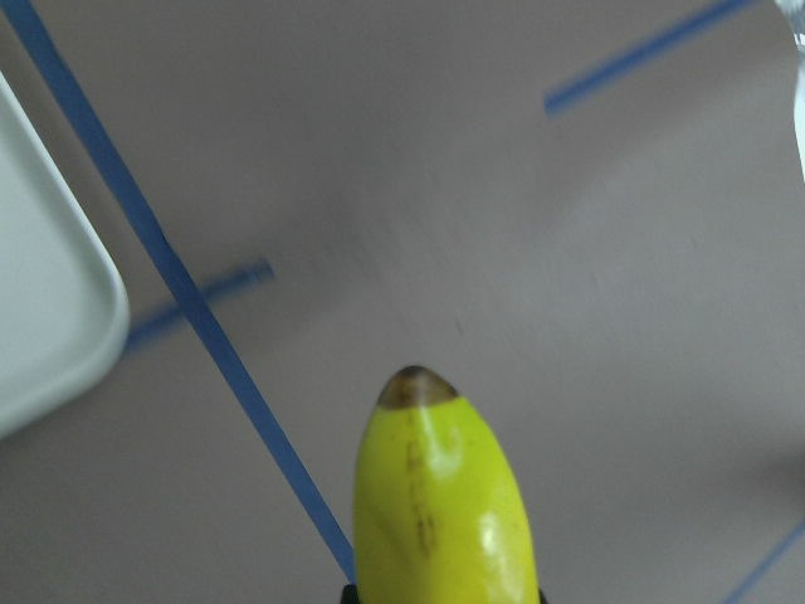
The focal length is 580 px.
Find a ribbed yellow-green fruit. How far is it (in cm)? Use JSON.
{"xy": [440, 521], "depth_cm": 11.4}
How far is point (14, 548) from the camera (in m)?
0.24
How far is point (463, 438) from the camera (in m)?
0.12
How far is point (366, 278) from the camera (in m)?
0.28
